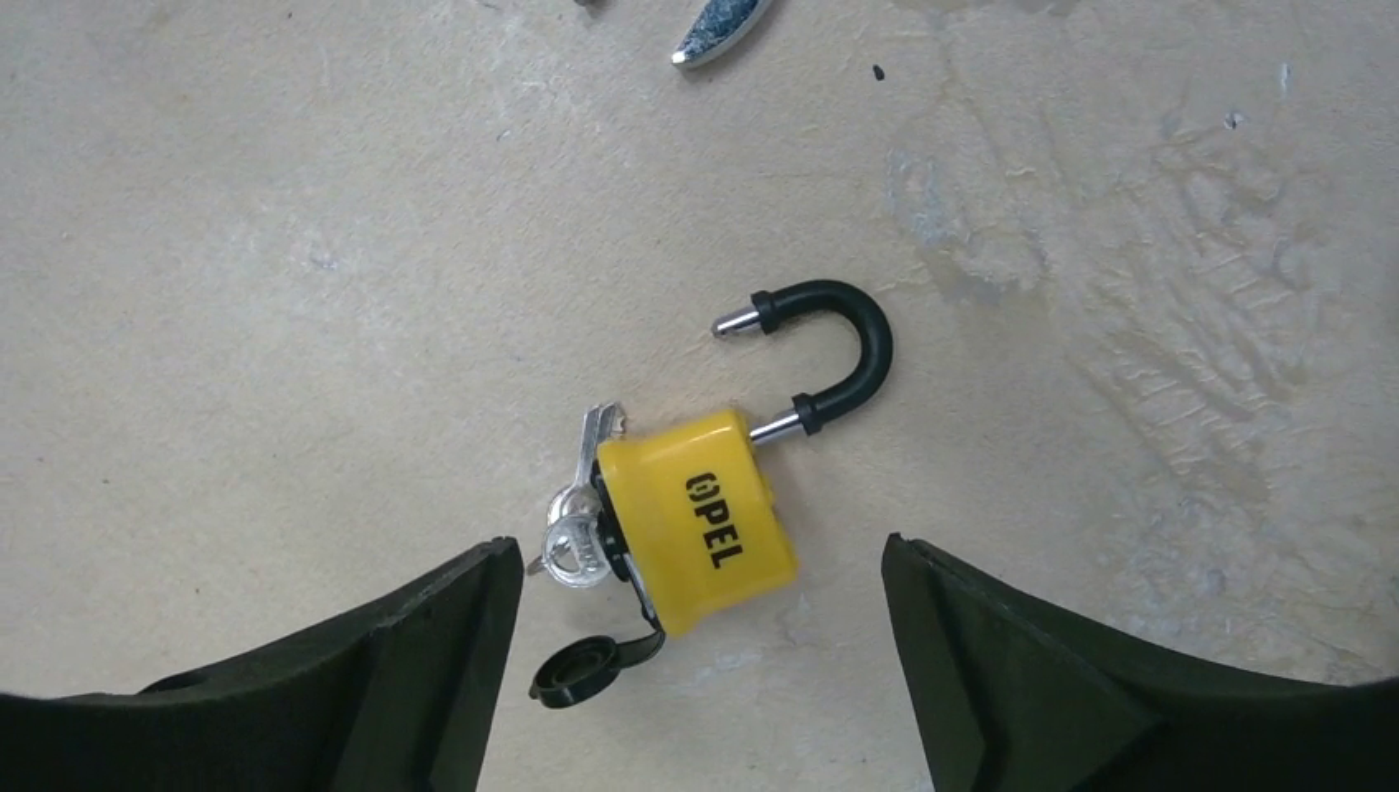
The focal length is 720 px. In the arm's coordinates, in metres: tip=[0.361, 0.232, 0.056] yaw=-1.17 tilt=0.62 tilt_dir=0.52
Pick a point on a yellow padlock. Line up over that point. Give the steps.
Yellow padlock: at (682, 527)
Spot straight below the gripper: (707, 552)
Offset right in the image ≈ -0.005 m
Offset up in the image ≈ 0.005 m
Image right, in the arm's axes = (cos(yaw), sin(yaw)) = (cos(-1.17), sin(-1.17)) = (0.390, -0.921)
Image up, in the arm's axes = (-sin(yaw), cos(yaw)) = (0.921, 0.390)
Move = offset right · image right + offset up · image up = -0.005 · (0.390, -0.921) + 0.005 · (0.921, 0.390) = (0.003, 0.007) m
Target = tip + move = (0.361, 0.232) + (0.003, 0.007) = (0.364, 0.239) m
Length of the move = √(0.003² + 0.007²) = 0.008 m
Already lined up (within 0.02 m)? 0.008 < 0.02, so yes
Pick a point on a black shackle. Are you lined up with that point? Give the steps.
Black shackle: at (819, 296)
Spot straight below the gripper: (707, 552)
Offset right in the image ≈ 0.026 m
Offset up in the image ≈ 0.058 m
Image right, in the arm's axes = (cos(yaw), sin(yaw)) = (cos(-1.17), sin(-1.17)) = (0.390, -0.921)
Image up, in the arm's axes = (-sin(yaw), cos(yaw)) = (0.921, 0.390)
Move = offset right · image right + offset up · image up = 0.026 · (0.390, -0.921) + 0.058 · (0.921, 0.390) = (0.064, -0.001) m
Target = tip + move = (0.361, 0.232) + (0.064, -0.001) = (0.425, 0.231) m
Length of the move = √(0.064² + (-0.001)²) = 0.064 m
Lined up (within 0.02 m)? 0.064 ≥ 0.02, so no
